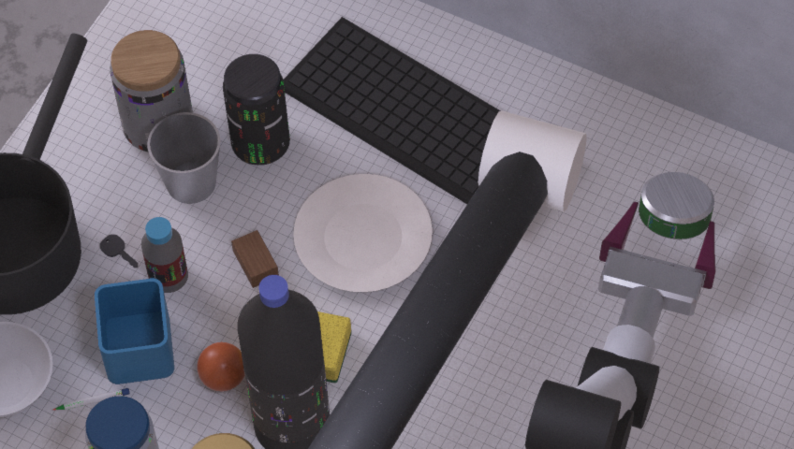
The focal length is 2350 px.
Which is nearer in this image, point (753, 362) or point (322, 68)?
point (753, 362)

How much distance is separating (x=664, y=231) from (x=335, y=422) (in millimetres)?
696

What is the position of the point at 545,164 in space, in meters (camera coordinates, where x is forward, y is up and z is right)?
(2.413, 0.062, 0.152)

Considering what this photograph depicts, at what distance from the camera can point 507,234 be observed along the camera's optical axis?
7.699ft

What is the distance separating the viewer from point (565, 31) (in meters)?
2.899

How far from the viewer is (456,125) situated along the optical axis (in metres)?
2.885

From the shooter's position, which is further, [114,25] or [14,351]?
[114,25]

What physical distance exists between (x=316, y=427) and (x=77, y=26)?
1425mm

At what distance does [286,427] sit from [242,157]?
41.1cm

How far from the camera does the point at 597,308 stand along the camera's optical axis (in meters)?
2.761

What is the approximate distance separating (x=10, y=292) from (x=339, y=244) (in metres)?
0.392

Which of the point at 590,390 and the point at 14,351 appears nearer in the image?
the point at 590,390

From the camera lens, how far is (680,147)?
287.7 centimetres

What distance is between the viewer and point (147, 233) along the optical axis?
2.702 meters

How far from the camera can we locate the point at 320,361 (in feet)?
8.321

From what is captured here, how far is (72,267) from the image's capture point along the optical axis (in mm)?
2784

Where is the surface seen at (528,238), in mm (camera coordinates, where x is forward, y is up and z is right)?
(2813, -17, 158)
